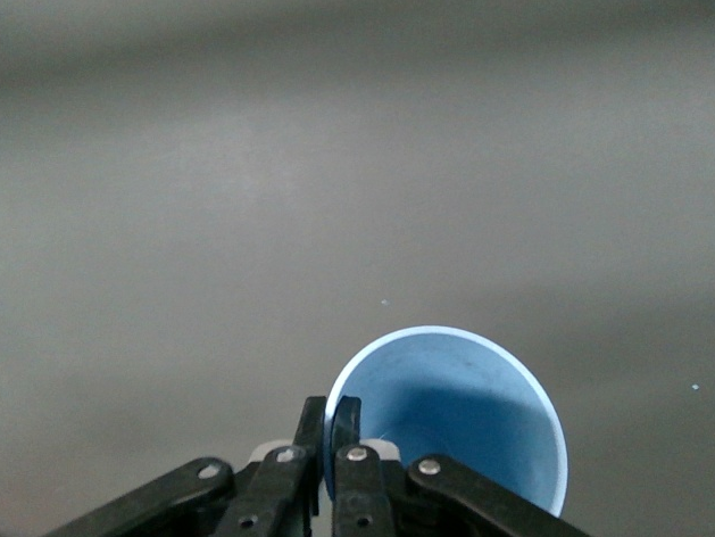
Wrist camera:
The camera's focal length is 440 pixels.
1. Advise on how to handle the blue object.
Pinch its wall gently at the rim with one finger inside and one outside, and avoid squeezing too hard.
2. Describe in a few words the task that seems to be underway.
Gripping a cup by its rim
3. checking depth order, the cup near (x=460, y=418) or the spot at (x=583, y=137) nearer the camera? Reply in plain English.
The nearer one is the cup near (x=460, y=418).
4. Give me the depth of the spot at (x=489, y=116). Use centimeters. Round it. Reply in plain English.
Roughly 53 centimeters.
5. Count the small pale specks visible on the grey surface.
There are two small pale specks.
